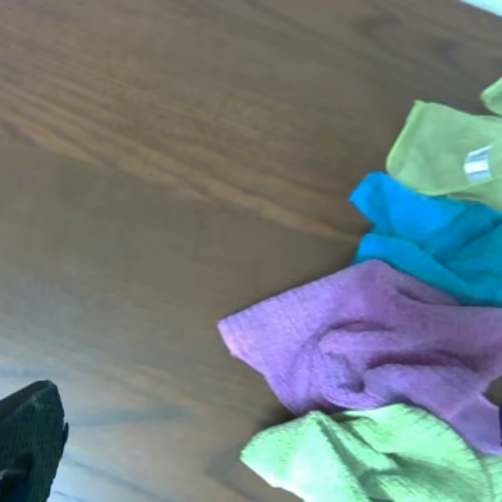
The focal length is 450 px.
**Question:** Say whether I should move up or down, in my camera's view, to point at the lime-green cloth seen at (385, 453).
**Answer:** down

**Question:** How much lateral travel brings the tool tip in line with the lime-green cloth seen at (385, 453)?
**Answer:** right: 8.3 cm

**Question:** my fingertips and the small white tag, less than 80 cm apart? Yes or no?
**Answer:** yes

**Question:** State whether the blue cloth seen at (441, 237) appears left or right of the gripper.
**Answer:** right

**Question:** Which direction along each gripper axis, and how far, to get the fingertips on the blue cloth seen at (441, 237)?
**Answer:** right: 15.3 cm / down: 9.4 cm / forward: 31.6 cm

